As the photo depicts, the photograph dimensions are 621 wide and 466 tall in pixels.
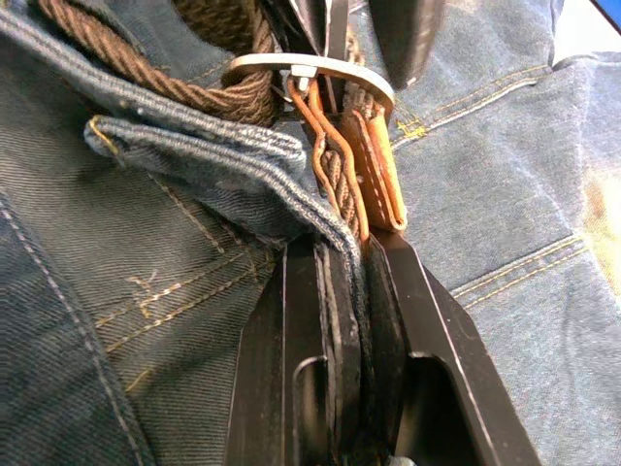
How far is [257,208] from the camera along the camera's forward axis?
82 mm

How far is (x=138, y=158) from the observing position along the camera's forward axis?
74mm

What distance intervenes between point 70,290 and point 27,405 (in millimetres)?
26

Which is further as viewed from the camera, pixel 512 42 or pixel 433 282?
pixel 512 42

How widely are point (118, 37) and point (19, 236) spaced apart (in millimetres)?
58

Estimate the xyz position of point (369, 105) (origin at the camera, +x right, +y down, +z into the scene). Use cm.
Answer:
(1.3, -2.8, 8.7)

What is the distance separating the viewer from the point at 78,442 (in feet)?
0.263

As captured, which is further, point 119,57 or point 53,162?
point 53,162

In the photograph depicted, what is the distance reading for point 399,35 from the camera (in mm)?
90

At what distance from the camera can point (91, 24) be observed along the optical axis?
0.069m

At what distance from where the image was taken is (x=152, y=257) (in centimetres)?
10.2

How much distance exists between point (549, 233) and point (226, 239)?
0.380ft

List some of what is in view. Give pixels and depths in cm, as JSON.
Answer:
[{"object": "buckle", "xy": [310, 66], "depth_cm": 7.9}]

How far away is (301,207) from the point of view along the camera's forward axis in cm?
7.5

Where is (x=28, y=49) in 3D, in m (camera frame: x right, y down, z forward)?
(-0.050, -0.032, 0.067)

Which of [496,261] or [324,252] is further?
[496,261]

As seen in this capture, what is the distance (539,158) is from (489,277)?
68 mm

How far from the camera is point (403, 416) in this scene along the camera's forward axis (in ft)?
0.202
